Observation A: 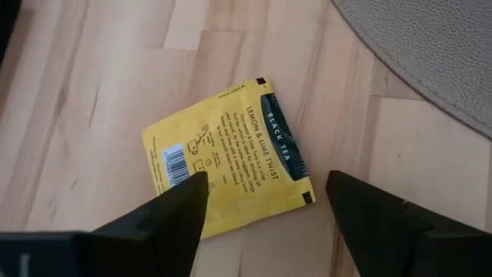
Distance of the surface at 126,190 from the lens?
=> 13 cm
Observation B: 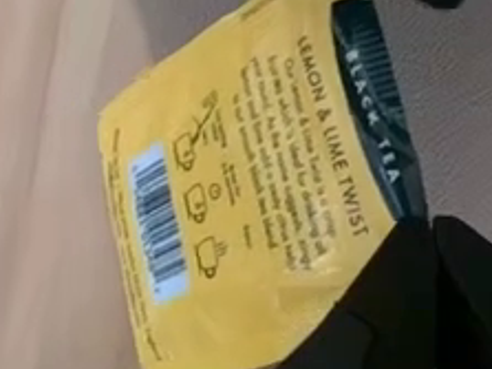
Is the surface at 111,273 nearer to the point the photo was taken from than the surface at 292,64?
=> No
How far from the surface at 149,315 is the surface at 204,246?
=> 2 cm
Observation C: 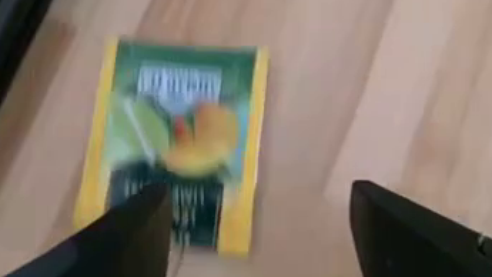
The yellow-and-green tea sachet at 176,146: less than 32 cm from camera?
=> Yes
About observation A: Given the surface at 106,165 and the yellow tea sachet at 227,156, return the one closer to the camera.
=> The yellow tea sachet at 227,156
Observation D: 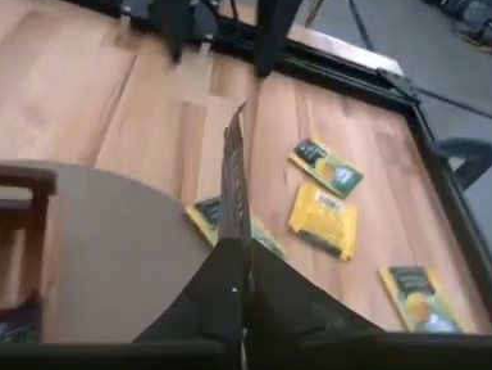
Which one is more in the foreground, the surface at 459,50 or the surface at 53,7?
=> The surface at 53,7
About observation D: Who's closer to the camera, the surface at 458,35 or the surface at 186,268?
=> The surface at 186,268
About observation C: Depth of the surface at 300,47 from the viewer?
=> 18 cm
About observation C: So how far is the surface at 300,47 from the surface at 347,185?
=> 5 cm
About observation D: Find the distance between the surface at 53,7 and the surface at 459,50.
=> 408 cm
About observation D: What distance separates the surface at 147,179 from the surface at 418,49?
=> 362 cm
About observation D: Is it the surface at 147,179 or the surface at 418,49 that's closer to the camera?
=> The surface at 147,179
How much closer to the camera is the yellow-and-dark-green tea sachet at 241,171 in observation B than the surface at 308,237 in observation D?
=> 26 cm
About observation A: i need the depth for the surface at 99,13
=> 16 cm
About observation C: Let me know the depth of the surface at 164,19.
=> 18 cm
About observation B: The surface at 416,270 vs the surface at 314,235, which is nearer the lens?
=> The surface at 416,270
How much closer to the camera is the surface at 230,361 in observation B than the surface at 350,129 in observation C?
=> 5 cm
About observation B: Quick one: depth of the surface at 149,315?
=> 14 cm
